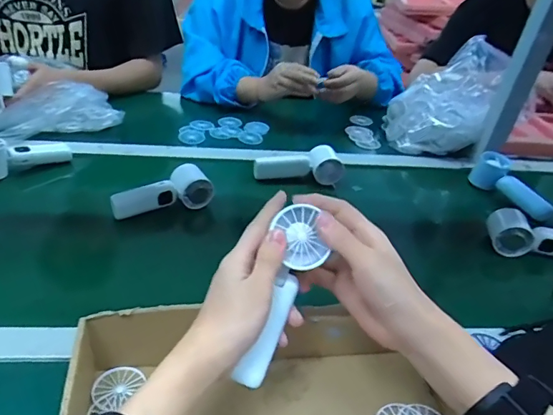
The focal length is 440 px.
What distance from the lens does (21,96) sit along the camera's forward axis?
79.7 cm

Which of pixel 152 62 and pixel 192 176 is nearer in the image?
pixel 192 176

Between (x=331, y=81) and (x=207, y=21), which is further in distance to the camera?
(x=207, y=21)

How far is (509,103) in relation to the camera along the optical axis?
0.841 m

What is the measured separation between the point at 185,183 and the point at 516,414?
1.677 ft

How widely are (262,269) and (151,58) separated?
88.7cm

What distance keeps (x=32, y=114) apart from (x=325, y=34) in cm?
68.9

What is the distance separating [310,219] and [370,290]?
73 millimetres

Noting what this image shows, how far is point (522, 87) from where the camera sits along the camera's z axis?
80.8 cm

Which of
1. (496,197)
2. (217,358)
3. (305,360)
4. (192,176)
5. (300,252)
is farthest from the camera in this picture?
(496,197)

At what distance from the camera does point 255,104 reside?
3.373 ft

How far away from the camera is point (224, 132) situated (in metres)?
0.937

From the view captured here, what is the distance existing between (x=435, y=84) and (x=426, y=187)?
0.255 meters

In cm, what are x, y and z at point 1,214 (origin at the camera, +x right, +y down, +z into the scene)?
(-49.4, 1.2, 74.7)

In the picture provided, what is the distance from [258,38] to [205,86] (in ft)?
0.600

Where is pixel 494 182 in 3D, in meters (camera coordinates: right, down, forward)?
(0.392, -0.044, 0.842)

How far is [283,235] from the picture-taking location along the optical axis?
1.175ft

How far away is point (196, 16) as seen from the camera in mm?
1096

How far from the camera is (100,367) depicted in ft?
1.380

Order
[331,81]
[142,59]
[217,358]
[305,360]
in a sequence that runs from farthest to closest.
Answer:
1. [142,59]
2. [331,81]
3. [305,360]
4. [217,358]

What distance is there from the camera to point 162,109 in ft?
3.716

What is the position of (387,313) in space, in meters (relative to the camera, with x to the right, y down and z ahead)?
(0.083, 0.081, 0.342)

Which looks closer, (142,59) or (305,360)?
(305,360)
